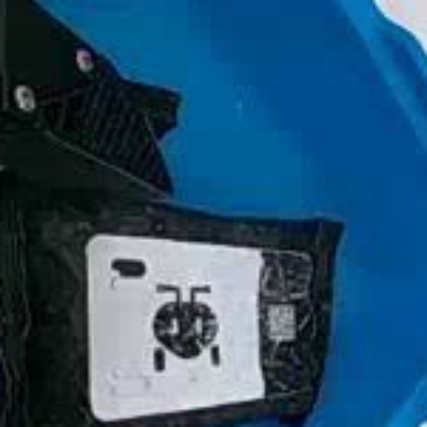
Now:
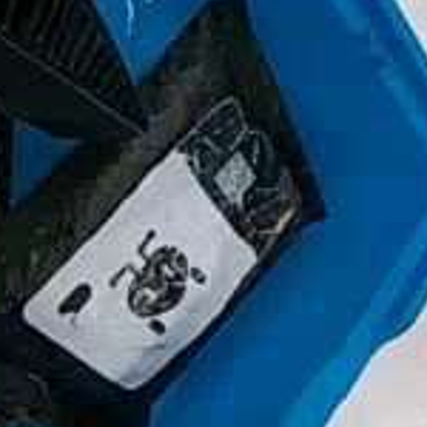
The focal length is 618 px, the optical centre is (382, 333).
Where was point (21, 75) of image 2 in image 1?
moved
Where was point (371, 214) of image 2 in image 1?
out of view
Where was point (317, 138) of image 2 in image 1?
[386, 229]
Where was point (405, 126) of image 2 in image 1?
out of view
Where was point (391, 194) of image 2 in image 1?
out of view
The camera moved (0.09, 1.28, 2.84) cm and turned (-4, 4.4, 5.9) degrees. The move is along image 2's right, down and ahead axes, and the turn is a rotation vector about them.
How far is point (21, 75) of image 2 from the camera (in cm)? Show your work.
Same point in image 1: it moved, so can't triangulate
Depth by eye ≈ 12.5 cm
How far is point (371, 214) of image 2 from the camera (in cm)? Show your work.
Same point in image 1: out of view, so can't triangulate
Depth by eye ≈ 24.6 cm
